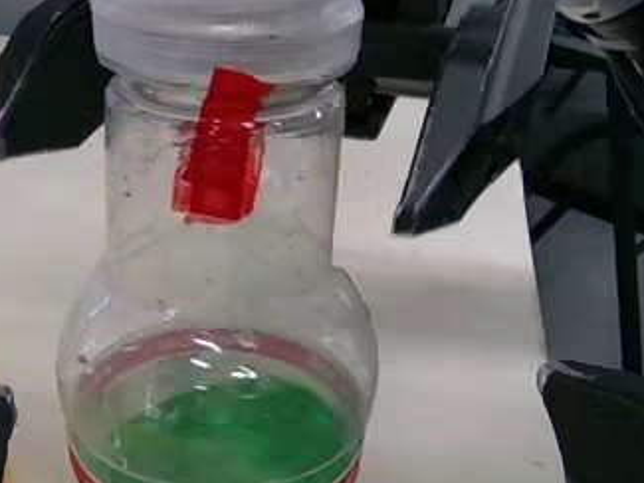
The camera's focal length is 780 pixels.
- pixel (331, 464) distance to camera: 6 in
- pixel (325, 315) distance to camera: 6 in
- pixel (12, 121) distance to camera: 6 in
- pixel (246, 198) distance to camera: 5 in
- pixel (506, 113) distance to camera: 5 in
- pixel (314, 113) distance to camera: 5 in
